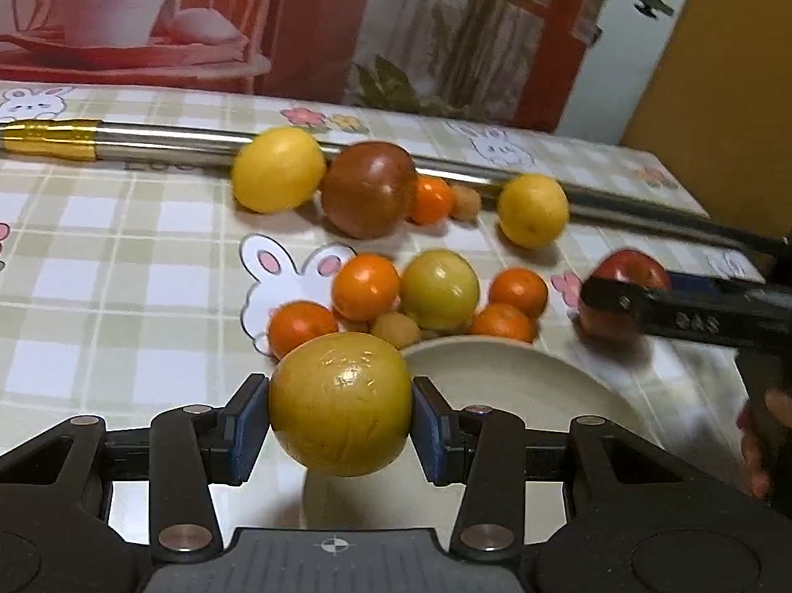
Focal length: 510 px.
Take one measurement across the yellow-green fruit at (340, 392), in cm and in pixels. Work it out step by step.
Real size ≈ 4.1 cm
Edge pixels: (340, 332), (340, 477)
Apparent size = 477 - 332 = 145 px
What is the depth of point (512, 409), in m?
0.247
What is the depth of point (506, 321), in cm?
26.6
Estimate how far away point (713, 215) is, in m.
0.570
